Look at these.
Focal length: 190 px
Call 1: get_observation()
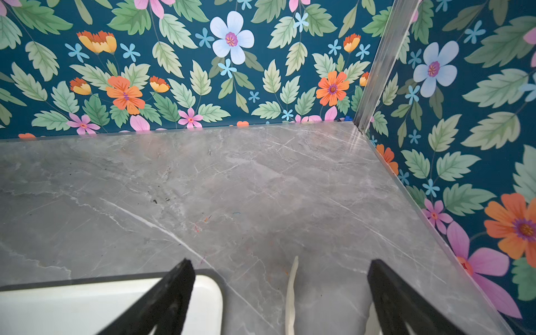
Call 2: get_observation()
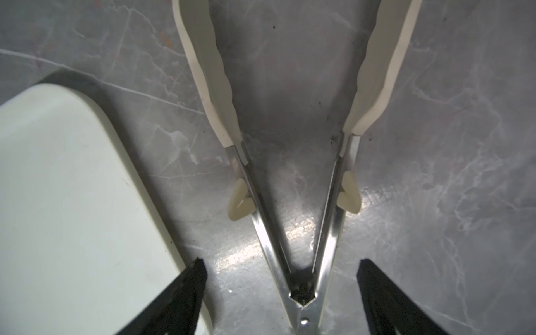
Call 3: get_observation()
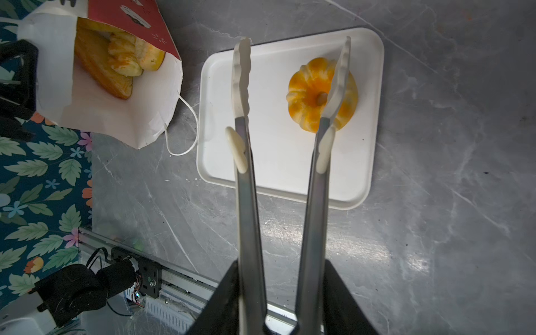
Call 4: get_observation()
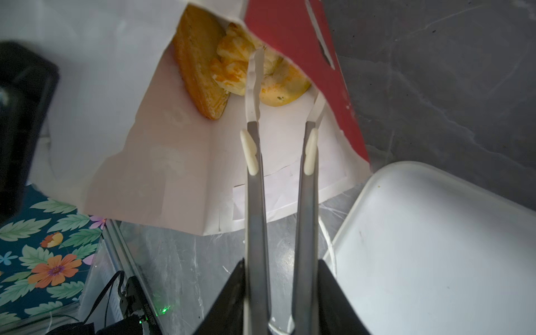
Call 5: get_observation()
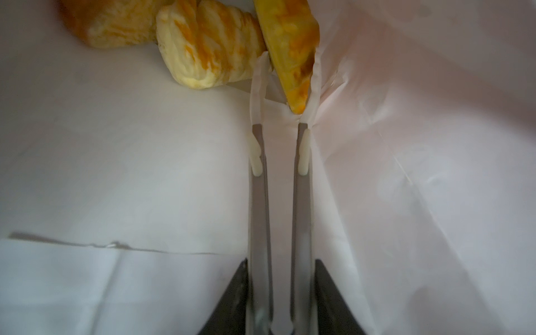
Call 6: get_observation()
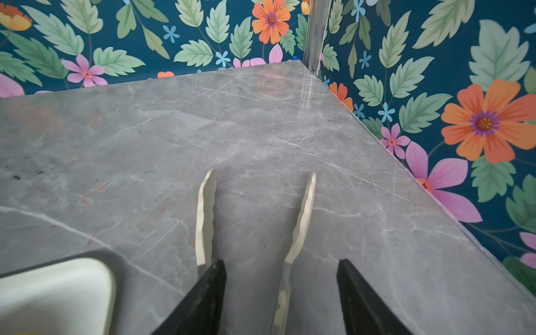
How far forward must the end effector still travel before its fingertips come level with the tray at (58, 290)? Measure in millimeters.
Along where the gripper points, the separation between its tips and the tray at (58, 290) is 32mm.
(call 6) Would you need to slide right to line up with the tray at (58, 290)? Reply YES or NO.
NO
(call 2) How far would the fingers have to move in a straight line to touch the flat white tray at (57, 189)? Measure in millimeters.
Distance from the fingertips to the flat white tray at (57, 189): 178mm.
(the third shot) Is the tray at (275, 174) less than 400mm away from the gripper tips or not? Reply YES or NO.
YES
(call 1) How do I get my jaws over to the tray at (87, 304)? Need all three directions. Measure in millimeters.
Using the gripper's own axes, the move from the fingertips to the tray at (87, 304) is 228mm to the left, 154mm down and 69mm forward.
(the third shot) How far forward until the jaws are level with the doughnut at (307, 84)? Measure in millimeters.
For the fingertips to be even with the doughnut at (307, 84), the arm must advance 192mm.
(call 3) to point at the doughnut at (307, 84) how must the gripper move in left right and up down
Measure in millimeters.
To point right at the doughnut at (307, 84), I need to shift 37mm to the right and 63mm up.
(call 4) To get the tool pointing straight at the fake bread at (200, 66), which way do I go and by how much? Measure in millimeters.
You point straight at the fake bread at (200, 66) after moving 105mm to the left and 82mm up.
